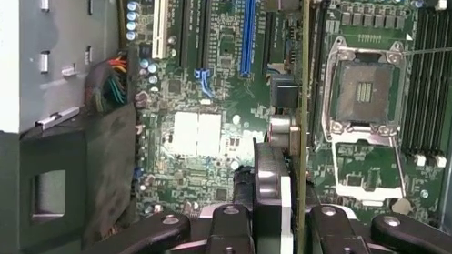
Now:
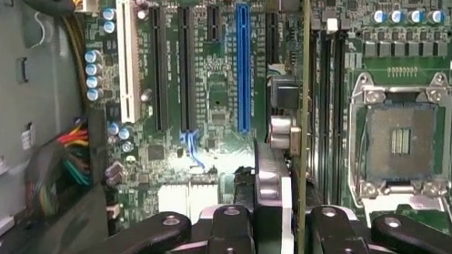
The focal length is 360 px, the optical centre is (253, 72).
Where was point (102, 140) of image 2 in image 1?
[135, 71]
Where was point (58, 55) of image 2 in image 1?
[108, 1]
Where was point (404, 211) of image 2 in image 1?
[363, 147]
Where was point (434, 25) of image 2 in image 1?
[396, 5]
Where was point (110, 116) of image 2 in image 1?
[142, 54]
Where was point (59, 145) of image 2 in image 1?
[109, 65]
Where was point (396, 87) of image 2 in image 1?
[364, 49]
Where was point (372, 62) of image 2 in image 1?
[347, 28]
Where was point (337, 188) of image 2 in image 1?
[313, 123]
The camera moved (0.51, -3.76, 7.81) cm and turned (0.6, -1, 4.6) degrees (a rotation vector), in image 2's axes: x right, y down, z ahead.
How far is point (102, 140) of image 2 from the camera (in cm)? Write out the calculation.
Match in image 1: (135, 71)
Lens distortion: small
With the camera's turn undone = (135, 71) rotated by (-0.6, 1, -4.6) degrees = (142, 84)
Disparity in y = 84 - 140 = -56 px
Pixels from centre = 84 - 72 = 12 px
Depth = (focal length · move down - pixels from centre · move ahead) / disparity = (360 · (-3.76) - 12 · 7.81) / (-56) = (-1353.6 - 93.72) / (-56) = -1447.32 / (-56) = 25.8 cm
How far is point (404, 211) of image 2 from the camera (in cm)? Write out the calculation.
Match in image 1: (363, 147)
Lens distortion: small
With the camera's turn undone = (363, 147) rotated by (-0.6, 1, -4.6) degrees = (376, 142)
Disparity in y = 142 - 211 = -69 px
Pixels from centre = 142 - 72 = 70 px
Depth = (focal length · move down - pixels from centre · move ahead) / disparity = (360 · (-3.76) - 70 · 7.81) / (-69) = (-1353.6 - 546.7) / (-69) = -1900.3 / (-69) = 27.5 cm
